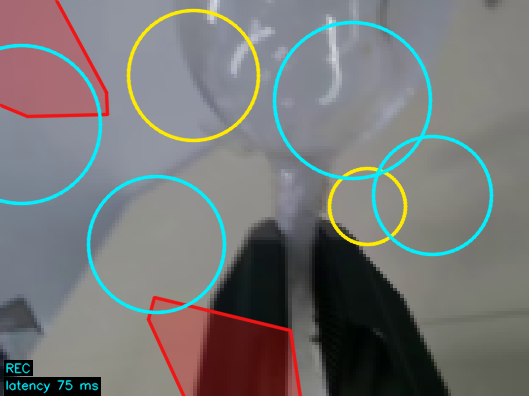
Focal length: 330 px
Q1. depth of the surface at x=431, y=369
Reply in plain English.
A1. The photo places the surface at x=431, y=369 at a depth of 5.7 centimeters.

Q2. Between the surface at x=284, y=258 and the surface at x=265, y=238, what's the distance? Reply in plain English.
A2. Going straight from the surface at x=284, y=258 to the surface at x=265, y=238 covers 0.7 centimeters.

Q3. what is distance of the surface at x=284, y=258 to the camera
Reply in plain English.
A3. The surface at x=284, y=258 is at a depth of 7.4 centimeters.

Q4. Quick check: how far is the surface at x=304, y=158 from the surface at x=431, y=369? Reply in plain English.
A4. distance from the surface at x=304, y=158 to the surface at x=431, y=369 is roughly 4.7 centimeters

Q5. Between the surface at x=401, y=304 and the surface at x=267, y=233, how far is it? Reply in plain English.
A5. The real-world distance between the surface at x=267, y=233 and the surface at x=401, y=304 is approximately 3.3 centimeters.

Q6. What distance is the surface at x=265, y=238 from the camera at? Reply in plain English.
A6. From where the picture was taken, the surface at x=265, y=238 is about 7.8 centimeters away.

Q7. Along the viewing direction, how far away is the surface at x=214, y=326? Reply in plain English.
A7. The photo places the surface at x=214, y=326 at a depth of 6.2 centimeters.

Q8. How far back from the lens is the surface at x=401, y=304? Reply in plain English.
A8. The distance from the camera to the surface at x=401, y=304 is 6.4 centimeters.

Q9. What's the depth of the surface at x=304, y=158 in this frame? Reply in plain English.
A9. The depth at the surface at x=304, y=158 is 7.2 centimeters.

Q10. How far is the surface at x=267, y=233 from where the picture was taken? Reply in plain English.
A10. The surface at x=267, y=233 lies at roughly 8.0 centimeters from the camera.

